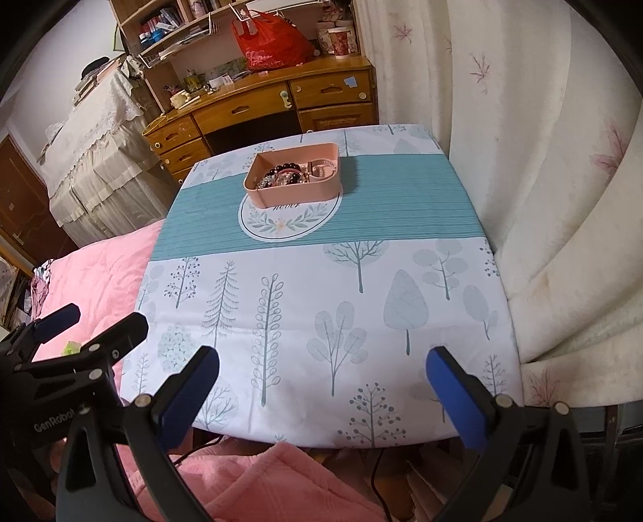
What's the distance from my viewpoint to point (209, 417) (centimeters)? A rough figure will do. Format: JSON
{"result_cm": 28}

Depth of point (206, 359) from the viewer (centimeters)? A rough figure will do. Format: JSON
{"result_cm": 10}

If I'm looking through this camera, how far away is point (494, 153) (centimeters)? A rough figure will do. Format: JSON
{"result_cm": 26}

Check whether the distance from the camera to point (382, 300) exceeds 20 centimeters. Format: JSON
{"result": true}

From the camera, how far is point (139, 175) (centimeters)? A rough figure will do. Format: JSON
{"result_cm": 104}

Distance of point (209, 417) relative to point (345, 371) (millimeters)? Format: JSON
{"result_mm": 204}

